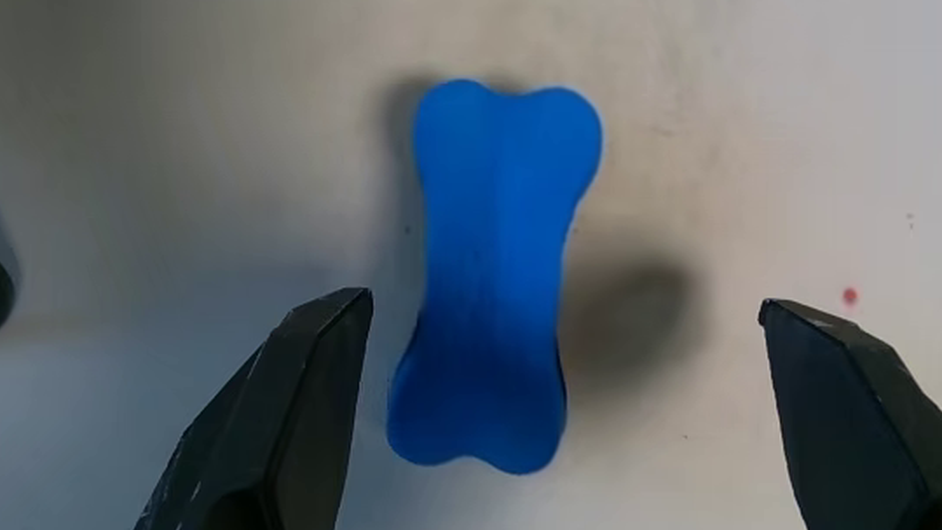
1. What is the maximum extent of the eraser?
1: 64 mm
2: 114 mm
1
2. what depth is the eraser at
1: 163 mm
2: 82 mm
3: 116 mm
3
